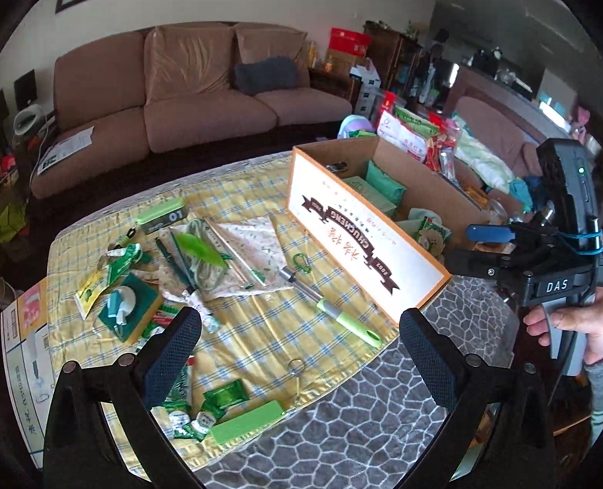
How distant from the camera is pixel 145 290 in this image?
0.296 meters

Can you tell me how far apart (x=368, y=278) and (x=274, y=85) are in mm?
1366

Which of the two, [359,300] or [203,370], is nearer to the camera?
[203,370]

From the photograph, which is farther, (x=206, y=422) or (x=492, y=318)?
(x=492, y=318)

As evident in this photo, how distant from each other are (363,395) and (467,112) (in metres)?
1.854

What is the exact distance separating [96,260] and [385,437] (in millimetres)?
577

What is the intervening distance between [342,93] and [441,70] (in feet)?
7.463

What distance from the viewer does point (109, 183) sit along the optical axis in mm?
727

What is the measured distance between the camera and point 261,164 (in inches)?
24.36

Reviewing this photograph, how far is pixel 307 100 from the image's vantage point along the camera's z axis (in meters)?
1.196

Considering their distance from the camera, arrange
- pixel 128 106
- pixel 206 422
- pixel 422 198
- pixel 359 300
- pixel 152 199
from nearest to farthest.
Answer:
pixel 206 422, pixel 359 300, pixel 152 199, pixel 422 198, pixel 128 106

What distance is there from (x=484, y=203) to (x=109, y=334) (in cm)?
100.0

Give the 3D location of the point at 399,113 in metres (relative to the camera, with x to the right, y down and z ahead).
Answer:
(0.334, -0.445, 0.670)

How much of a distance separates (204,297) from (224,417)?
0.181 metres

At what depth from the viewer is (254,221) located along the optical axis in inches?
18.19

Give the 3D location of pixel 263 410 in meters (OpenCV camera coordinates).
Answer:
(-0.046, 0.201, 0.234)

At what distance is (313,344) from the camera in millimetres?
326

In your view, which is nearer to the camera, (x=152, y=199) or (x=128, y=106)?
(x=152, y=199)

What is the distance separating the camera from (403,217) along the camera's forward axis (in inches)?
22.31

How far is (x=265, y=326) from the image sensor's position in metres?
0.331

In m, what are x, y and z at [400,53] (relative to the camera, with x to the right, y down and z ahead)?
(1.034, -1.968, 1.694)

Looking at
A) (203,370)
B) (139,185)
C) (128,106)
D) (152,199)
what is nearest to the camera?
(203,370)

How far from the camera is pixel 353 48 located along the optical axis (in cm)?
153.7
